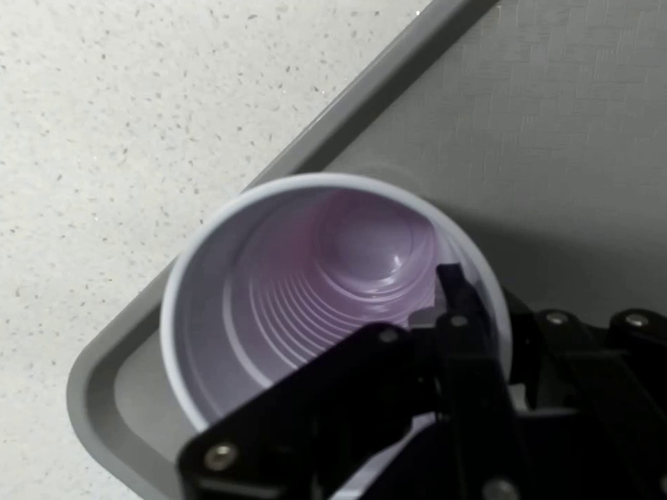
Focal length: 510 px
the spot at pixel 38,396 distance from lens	32.8 centimetres
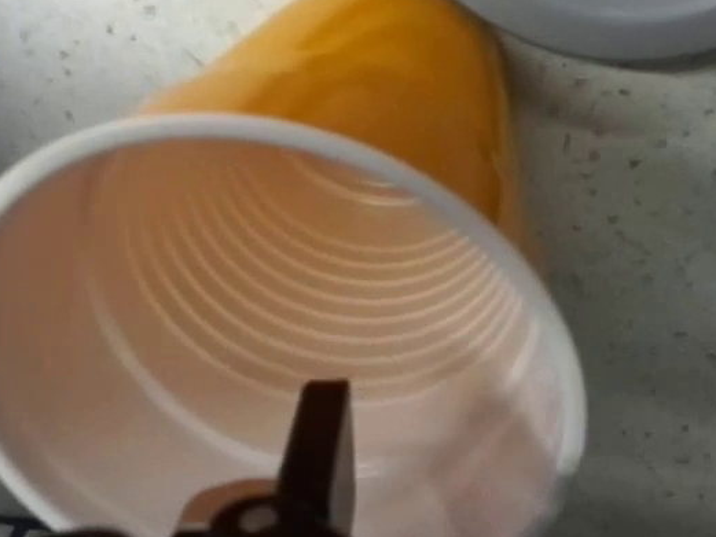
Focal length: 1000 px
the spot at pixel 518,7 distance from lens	20.9 centimetres
